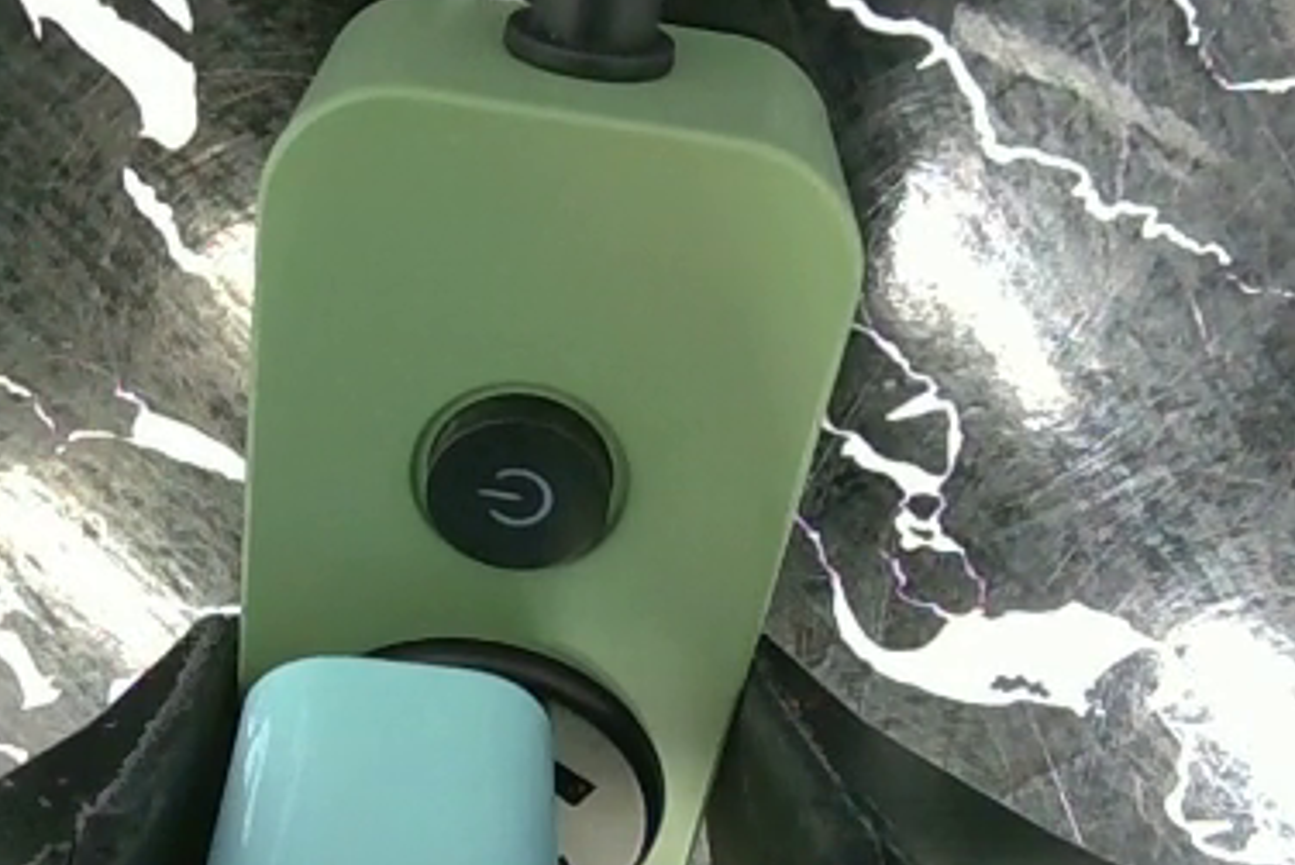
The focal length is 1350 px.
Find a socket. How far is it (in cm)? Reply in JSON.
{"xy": [556, 304], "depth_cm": 10.1}
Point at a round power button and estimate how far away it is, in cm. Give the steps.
Pixel: (518, 477)
Endpoints: (425, 480), (611, 480)
Span in pixels = 611 − 425 = 186 px
True span ≈ 1.5 cm
Depth = focal length × true span ÷ span in pixels = 1350 × 1.5 ÷ 186 = 10.9 cm
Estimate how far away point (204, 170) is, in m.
0.130
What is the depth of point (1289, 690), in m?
0.148
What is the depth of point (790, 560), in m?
0.146
